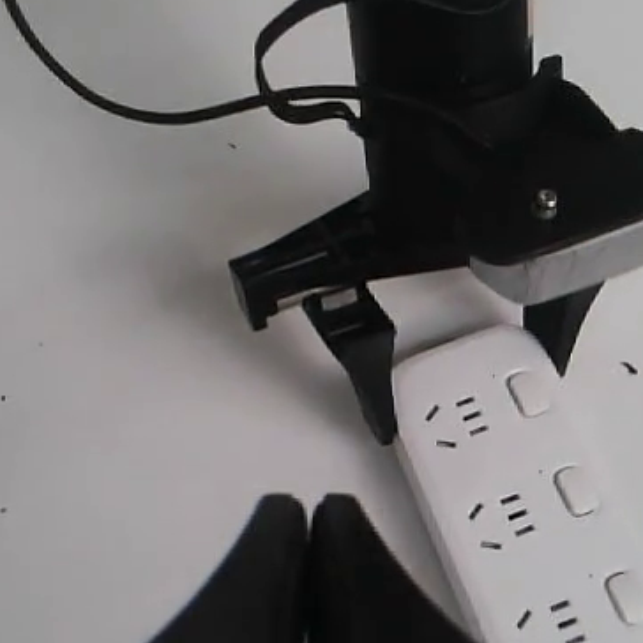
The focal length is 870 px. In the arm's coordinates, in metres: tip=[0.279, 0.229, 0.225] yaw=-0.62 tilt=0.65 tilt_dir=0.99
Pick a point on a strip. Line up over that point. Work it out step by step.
Strip: pixel (564, 557)
Where the gripper would land: (303, 615)
Offset right in the image ≈ 0.096 m
Offset up in the image ≈ 0.022 m
Image right, in the arm's axes = (cos(yaw), sin(yaw)) = (cos(-0.62), sin(-0.62)) = (0.814, -0.581)
Image up, in the arm's axes = (-sin(yaw), cos(yaw)) = (0.581, 0.814)
Move = offset right · image right + offset up · image up = 0.096 · (0.814, -0.581) + 0.022 · (0.581, 0.814) = (0.091, -0.038) m
Target = tip + move = (0.279, 0.229) + (0.091, -0.038) = (0.370, 0.191) m
Length of the move = √(0.091² + (-0.038)²) = 0.099 m
Lined up already (within 0.02 m)? 0.099 ≥ 0.02, so no
